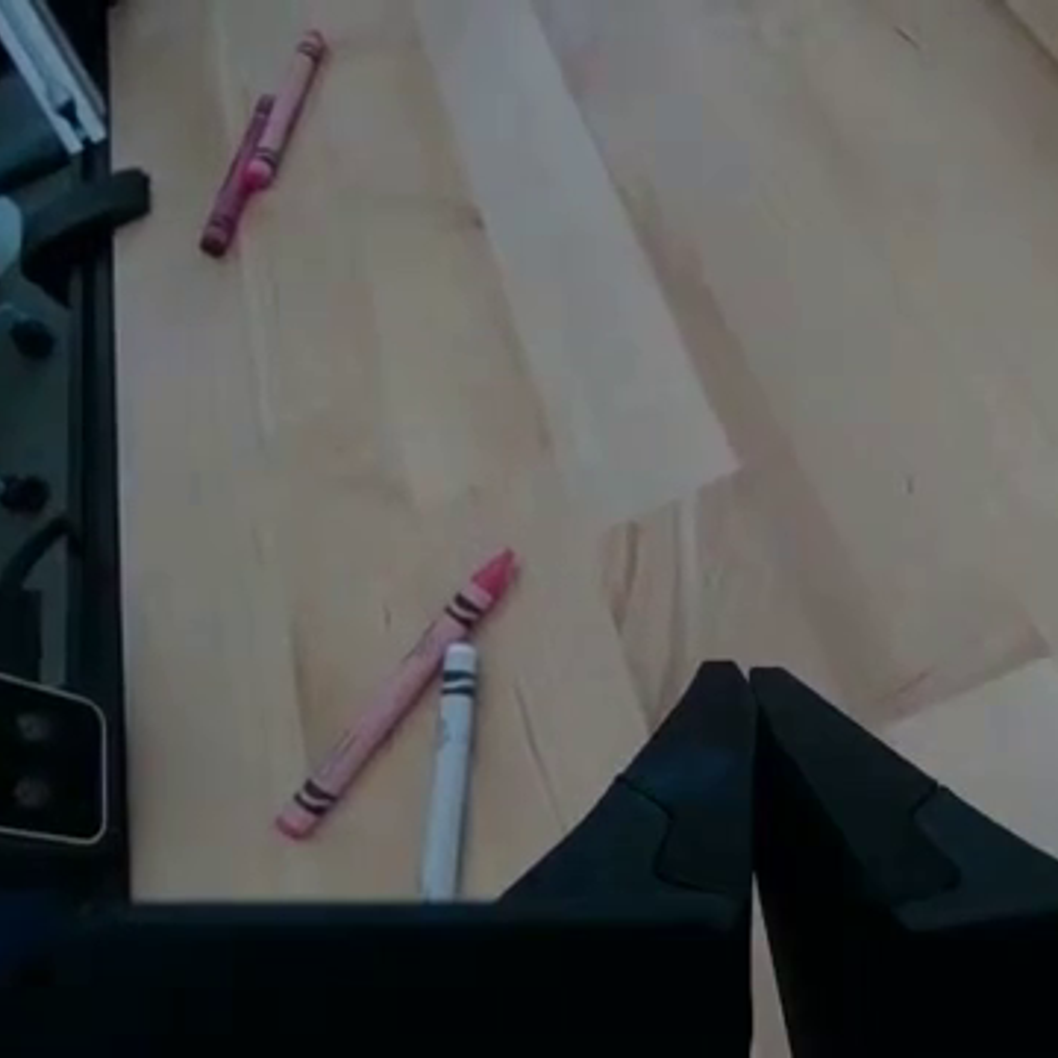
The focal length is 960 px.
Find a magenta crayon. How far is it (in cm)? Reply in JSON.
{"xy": [265, 160], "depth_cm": 37.7}
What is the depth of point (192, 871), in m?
0.253
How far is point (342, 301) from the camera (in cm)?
33.5
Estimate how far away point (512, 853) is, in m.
0.230
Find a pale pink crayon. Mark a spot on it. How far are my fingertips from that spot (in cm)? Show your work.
Where the fingertips would meet: at (754, 699), depth ≈ 10.9 cm
Pale pink crayon: at (324, 783), depth ≈ 24.9 cm
Forward = object depth − fingertip depth = 24.9 − 10.9 = 14.0 cm
Right of the fingertips ≈ -9.8 cm
Down from the fingertips ≈ 4.6 cm
Total distance = √(forward² + right² + down²) = √(14.0² + (-9.8)² + 4.6²) = 17.7 cm
